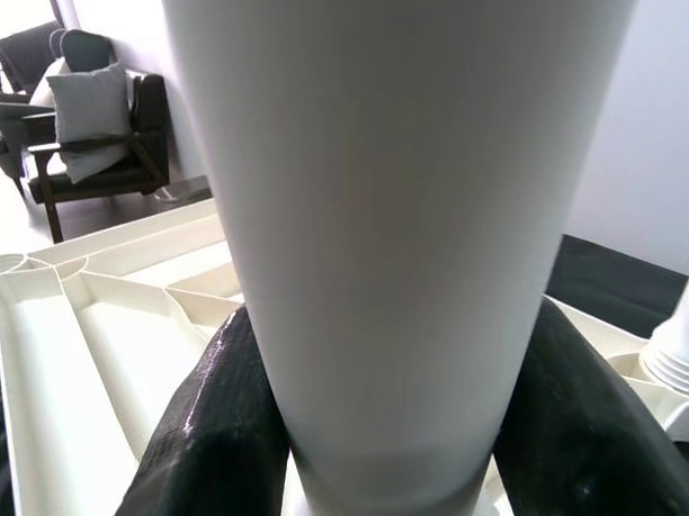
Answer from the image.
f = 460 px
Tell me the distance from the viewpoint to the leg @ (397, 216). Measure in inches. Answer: 1.9in.
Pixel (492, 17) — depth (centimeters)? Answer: 3.9cm.
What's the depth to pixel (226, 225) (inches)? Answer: 2.3in.
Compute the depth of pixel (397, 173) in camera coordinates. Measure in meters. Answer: 0.046m.
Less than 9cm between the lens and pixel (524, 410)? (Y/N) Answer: Y.
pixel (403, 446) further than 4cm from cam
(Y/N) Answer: Y.
